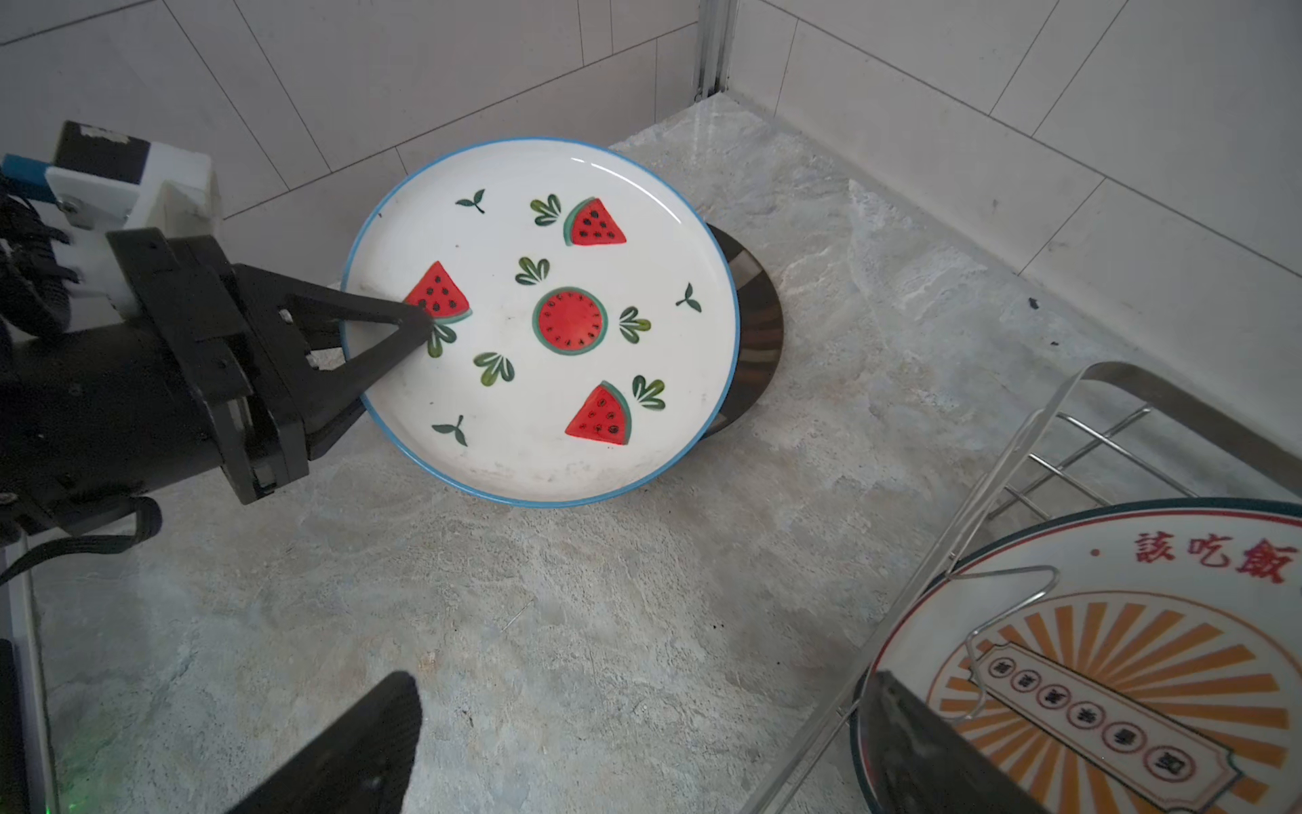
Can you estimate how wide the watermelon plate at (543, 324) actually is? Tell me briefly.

Side to side, the width of the watermelon plate at (543, 324) is about 17.1 centimetres.

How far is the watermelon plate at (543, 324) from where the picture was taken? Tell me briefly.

The watermelon plate at (543, 324) is at a depth of 25.5 centimetres.

